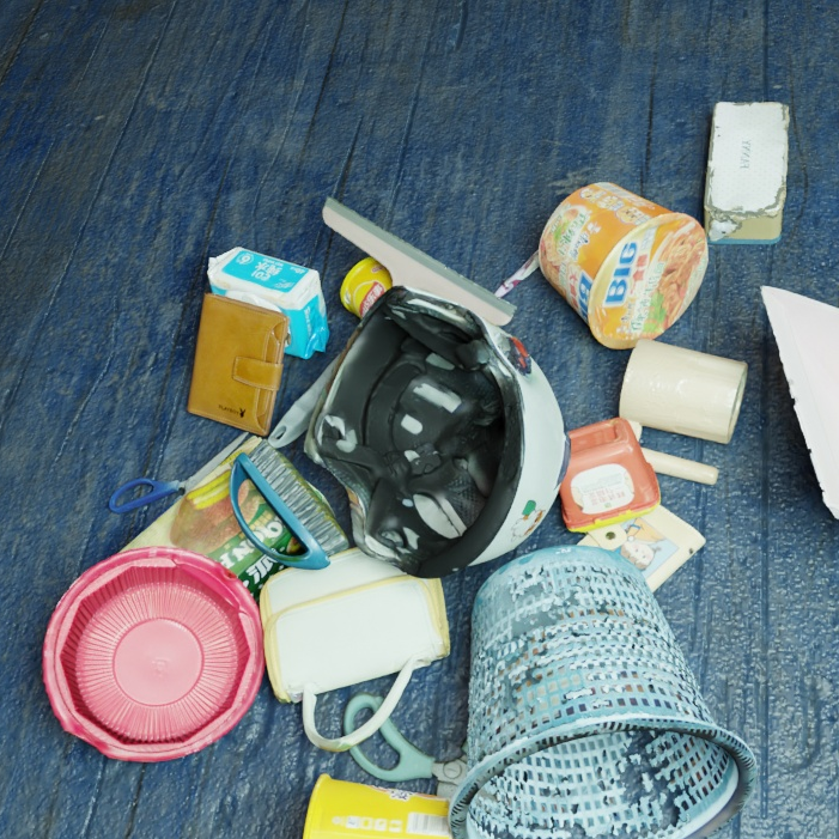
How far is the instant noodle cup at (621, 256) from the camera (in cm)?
111.7
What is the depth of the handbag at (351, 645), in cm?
97.7
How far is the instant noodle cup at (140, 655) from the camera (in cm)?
95.5
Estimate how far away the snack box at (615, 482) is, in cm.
100.6
